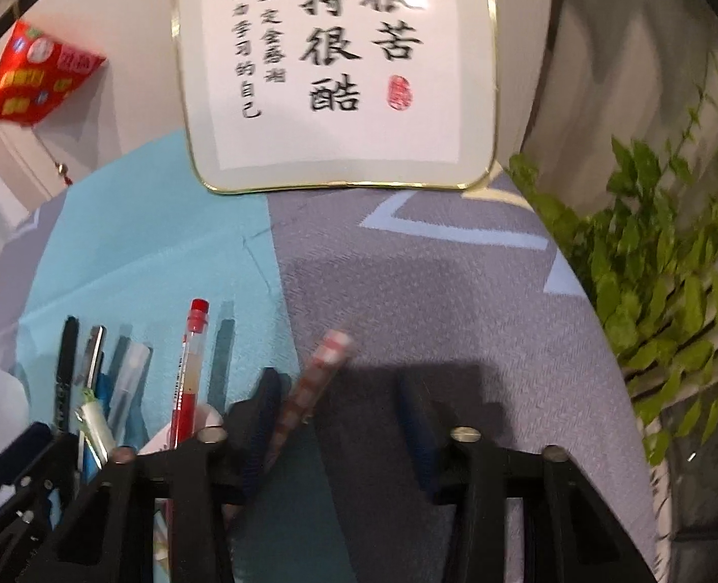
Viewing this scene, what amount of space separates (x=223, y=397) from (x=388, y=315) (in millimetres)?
84

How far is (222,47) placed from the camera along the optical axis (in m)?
0.13

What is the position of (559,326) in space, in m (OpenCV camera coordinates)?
(0.101, 0.017, 0.133)

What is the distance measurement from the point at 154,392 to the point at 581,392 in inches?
8.19

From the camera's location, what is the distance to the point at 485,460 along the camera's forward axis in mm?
67

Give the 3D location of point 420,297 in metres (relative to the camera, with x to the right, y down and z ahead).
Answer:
(0.029, 0.003, 0.146)

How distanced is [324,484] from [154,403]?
0.302 feet

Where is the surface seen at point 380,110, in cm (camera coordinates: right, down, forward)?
(1.3, -10.1, 15.5)

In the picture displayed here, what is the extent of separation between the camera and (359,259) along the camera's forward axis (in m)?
0.16

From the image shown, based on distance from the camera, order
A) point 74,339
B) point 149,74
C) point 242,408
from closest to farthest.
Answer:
point 242,408 < point 74,339 < point 149,74

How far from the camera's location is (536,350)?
0.13 metres

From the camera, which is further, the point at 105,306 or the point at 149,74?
the point at 149,74

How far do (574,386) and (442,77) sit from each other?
17.1 cm

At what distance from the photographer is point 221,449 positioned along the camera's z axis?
0.221 ft

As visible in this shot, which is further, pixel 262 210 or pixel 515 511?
pixel 262 210

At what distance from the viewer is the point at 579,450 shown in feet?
0.34

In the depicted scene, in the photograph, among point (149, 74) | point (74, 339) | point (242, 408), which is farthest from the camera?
point (149, 74)

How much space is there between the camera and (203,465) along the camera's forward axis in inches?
2.38

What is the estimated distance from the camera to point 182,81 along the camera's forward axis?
0.14m

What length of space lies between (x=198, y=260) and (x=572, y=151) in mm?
766

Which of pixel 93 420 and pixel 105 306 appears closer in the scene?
pixel 93 420

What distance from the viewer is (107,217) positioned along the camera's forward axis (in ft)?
0.65

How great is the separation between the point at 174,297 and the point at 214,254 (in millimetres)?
34
